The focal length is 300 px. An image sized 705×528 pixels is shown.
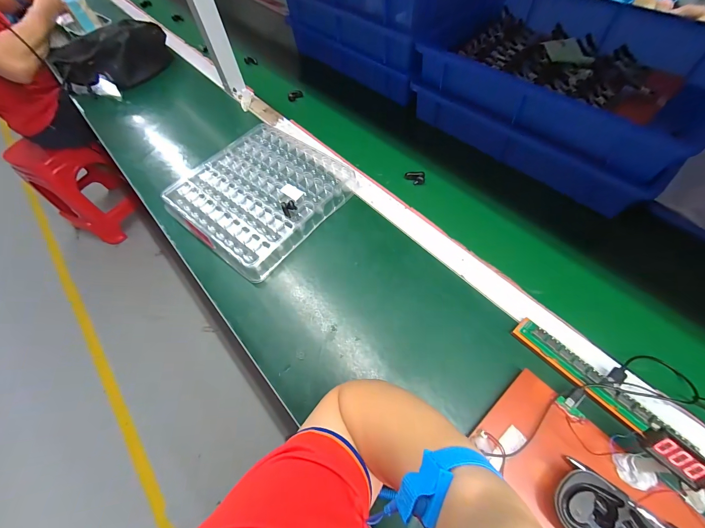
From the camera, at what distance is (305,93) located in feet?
2.335

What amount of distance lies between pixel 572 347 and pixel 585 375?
50 millimetres

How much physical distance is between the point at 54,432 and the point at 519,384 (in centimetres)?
159.0

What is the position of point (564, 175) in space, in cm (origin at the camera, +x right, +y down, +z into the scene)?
(33.3, -13.9, 46.8)

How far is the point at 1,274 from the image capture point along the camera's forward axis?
1.734m

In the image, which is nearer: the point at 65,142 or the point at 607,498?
the point at 607,498

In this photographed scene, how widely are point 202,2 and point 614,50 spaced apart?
74.1 centimetres

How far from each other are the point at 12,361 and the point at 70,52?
1.604 metres

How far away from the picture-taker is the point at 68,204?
1300 mm

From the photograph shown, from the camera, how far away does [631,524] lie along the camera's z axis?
0.889 feet

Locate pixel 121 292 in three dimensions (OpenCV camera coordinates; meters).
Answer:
(-0.978, 0.122, 1.261)

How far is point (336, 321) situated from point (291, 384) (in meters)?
0.101

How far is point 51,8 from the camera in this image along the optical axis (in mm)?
861

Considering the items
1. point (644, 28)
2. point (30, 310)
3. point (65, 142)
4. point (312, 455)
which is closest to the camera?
point (312, 455)

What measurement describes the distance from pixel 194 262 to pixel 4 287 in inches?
82.61

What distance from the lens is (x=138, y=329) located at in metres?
1.218

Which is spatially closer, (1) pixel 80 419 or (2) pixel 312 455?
(2) pixel 312 455

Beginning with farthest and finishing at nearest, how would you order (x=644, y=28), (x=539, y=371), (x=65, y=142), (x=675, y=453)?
(x=65, y=142)
(x=644, y=28)
(x=539, y=371)
(x=675, y=453)

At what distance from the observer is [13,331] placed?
1587 mm

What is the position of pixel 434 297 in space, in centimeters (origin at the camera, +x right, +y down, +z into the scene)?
(11.9, 5.0, 43.6)

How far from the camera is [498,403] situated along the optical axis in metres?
0.348

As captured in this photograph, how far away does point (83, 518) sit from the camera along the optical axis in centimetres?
104.4

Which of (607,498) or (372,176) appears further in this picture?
(372,176)
